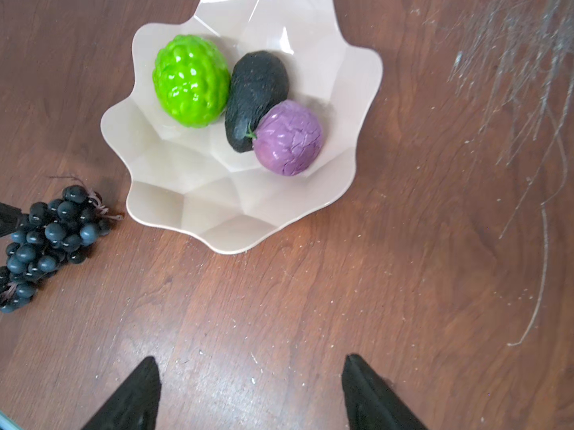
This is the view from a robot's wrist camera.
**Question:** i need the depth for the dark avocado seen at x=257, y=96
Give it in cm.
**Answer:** 24.4

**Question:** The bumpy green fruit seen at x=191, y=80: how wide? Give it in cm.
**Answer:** 7.0

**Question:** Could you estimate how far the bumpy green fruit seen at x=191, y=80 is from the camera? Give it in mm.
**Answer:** 238

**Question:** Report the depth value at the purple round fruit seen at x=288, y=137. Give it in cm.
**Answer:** 21.9

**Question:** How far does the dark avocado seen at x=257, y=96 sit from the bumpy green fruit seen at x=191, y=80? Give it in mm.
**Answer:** 59

